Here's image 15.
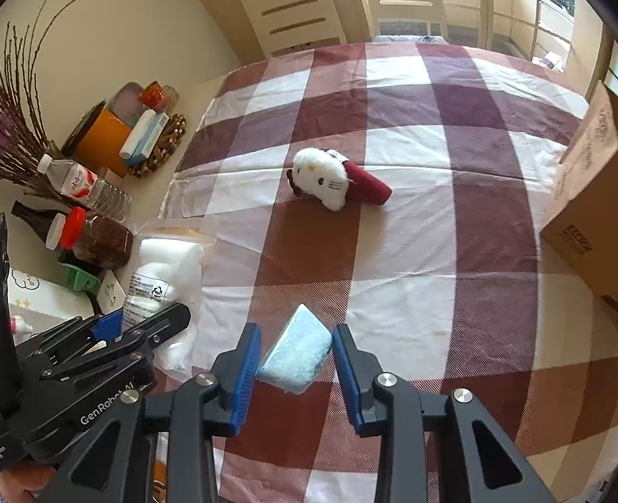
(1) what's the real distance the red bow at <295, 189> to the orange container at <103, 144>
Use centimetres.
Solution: 48.8 centimeters
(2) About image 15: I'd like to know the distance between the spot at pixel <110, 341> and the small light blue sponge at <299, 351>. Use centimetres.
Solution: 14.5 centimeters
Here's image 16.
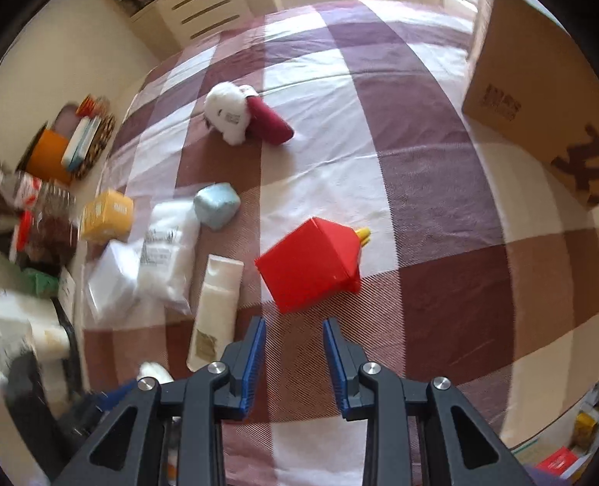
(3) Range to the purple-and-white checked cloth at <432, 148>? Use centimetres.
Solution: 18.1 centimeters
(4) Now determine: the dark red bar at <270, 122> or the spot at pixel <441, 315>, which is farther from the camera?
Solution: the dark red bar at <270, 122>
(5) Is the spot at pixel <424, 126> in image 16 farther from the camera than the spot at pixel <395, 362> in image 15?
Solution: nope
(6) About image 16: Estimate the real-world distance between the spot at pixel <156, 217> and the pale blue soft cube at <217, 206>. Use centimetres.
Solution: 7.8 centimeters
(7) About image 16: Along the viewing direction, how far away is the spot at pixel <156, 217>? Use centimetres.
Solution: 20.0 centimeters
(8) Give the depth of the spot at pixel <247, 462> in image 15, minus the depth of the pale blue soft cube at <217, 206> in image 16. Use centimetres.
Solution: 3.4 centimeters
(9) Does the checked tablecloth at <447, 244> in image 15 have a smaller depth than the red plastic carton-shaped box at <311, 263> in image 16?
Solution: nope
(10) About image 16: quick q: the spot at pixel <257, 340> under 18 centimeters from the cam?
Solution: yep
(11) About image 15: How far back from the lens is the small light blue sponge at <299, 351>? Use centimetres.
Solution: 10.7 centimeters
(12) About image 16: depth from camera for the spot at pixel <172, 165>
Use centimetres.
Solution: 24.9 centimeters
